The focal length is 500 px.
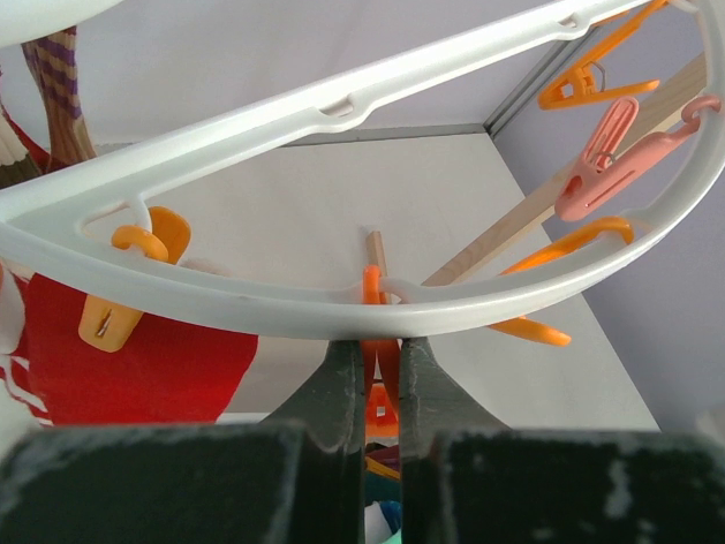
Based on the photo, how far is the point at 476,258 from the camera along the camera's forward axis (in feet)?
1.600

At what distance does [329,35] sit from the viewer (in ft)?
2.007

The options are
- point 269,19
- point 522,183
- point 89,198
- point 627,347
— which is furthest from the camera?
point 522,183

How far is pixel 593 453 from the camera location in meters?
0.032

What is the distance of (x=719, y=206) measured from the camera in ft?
2.305

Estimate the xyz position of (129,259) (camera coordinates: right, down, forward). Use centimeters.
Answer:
(-5.7, -0.3, 12.5)

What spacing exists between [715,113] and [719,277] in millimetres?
693

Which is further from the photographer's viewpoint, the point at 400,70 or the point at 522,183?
the point at 522,183

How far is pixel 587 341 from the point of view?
0.816 meters

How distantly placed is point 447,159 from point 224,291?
806 millimetres

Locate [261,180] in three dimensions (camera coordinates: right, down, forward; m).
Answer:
(-0.137, -0.125, 0.684)

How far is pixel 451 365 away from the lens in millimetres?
676

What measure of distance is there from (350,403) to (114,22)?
0.535 meters

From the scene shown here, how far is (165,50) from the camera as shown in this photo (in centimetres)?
54.1

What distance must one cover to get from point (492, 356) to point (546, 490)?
71.6cm

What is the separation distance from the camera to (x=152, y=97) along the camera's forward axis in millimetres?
597

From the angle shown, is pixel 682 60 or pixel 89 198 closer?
pixel 89 198
